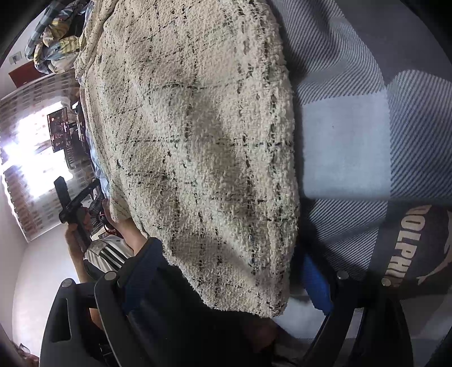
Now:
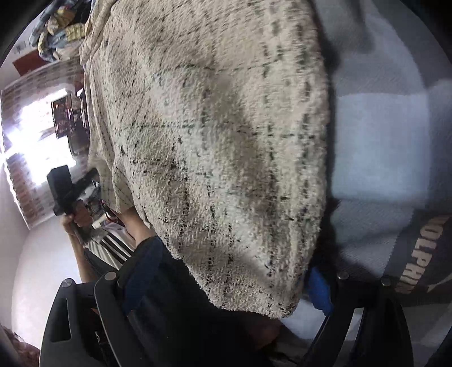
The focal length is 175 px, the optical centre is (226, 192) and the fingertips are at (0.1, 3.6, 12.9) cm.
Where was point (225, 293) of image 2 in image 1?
[217, 293]
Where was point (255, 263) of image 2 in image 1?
[241, 263]
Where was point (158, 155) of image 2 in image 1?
[150, 167]
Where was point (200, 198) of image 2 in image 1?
[189, 205]
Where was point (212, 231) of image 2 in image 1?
[201, 235]
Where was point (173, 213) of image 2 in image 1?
[165, 219]
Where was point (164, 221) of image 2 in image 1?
[158, 227]
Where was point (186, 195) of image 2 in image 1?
[176, 203]
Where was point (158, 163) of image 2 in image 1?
[150, 175]
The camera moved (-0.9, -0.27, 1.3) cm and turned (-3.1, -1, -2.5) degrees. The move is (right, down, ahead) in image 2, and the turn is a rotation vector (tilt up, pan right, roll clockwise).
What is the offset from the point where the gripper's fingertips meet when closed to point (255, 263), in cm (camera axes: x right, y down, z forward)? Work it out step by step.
In image 1: (241, 263)
Lens distortion: too large to triangulate
Estimated depth ≈ 11.6 cm
Right of the camera ≈ 2.1 cm
Down from the camera ≈ 5.0 cm
From the fingertips = (right, down, depth) - fingertips = (2.1, 5.0, 11.6) - (0.1, 3.6, 12.9) = (2.0, 1.4, -1.3) cm
Is that point where the fingertips would close? yes
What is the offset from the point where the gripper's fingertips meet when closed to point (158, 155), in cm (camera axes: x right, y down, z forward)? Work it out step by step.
In image 1: (150, 167)
Lens distortion: small
Corrected for the turn = (150, 167) rotated by (3.1, 1, 2.5) degrees = (154, 154)
Parallax in x = 154 - 158 = -4 px, too small to triangulate
Estimated depth ≈ 13.9 cm
Right of the camera ≈ -5.8 cm
Down from the camera ≈ -3.2 cm
From the fingertips = (right, down, depth) - fingertips = (-5.8, -3.2, 13.9) - (0.1, 3.6, 12.9) = (-5.9, -6.8, 1.0) cm
Is that point where the fingertips would close? no
